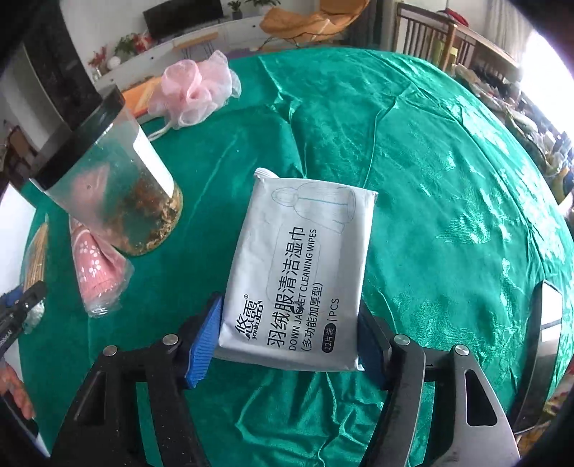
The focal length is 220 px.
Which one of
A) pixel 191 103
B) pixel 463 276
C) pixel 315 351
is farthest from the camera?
pixel 191 103

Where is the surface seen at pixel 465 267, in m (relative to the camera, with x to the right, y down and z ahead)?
(0.149, 0.022, 0.132)

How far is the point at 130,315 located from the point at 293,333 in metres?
0.14

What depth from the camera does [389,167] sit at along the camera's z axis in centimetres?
17.9

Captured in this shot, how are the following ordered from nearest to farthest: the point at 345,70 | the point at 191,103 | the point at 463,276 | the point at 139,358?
the point at 139,358 < the point at 463,276 < the point at 191,103 < the point at 345,70

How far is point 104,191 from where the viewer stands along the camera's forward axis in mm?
103

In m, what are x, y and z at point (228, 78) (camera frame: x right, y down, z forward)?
(-0.064, -0.193, 0.204)

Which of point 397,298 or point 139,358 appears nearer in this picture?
point 139,358

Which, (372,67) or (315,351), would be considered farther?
(372,67)

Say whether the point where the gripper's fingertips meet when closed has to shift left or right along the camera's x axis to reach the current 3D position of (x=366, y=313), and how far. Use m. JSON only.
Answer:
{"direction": "right", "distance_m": 0.039}

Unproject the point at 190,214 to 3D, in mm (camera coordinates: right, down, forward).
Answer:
(-79, -23, 176)

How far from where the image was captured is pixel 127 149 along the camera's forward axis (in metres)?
0.10

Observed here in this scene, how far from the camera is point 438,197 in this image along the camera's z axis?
16.2cm

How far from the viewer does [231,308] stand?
104 mm

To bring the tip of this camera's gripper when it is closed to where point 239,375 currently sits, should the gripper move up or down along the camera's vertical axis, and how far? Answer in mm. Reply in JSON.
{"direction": "down", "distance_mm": 50}

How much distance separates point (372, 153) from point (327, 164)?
51 millimetres

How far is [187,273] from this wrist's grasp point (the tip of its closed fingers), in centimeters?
7.7

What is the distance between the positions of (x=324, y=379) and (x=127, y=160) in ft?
0.61

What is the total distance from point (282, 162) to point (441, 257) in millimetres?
157

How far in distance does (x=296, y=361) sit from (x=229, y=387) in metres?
0.06

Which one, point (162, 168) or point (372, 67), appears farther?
point (372, 67)

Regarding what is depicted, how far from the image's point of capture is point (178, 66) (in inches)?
6.74

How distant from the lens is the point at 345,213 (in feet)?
0.38

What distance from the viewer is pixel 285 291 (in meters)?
0.10

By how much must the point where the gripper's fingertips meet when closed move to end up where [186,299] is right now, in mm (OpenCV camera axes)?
(-70, 5, 16)

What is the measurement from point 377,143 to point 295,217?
14.7 cm

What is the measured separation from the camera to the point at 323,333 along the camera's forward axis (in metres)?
0.10
